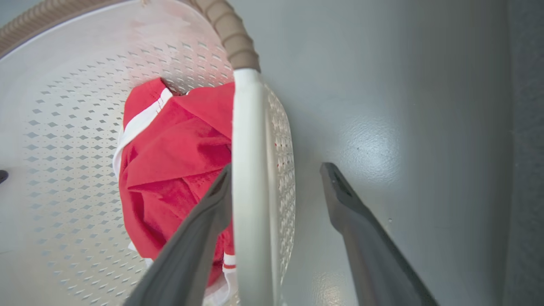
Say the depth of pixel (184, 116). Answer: 16.6 cm
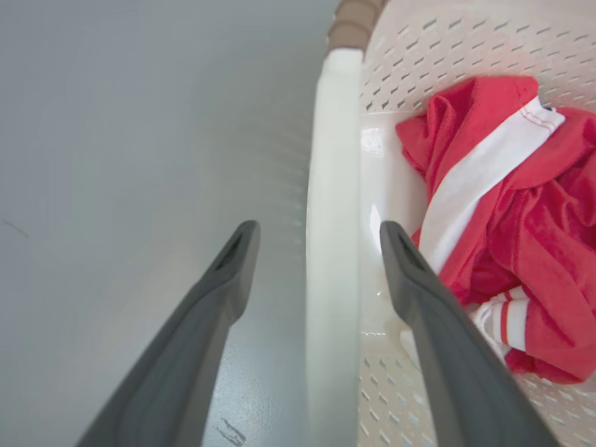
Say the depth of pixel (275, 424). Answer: 21.3 cm
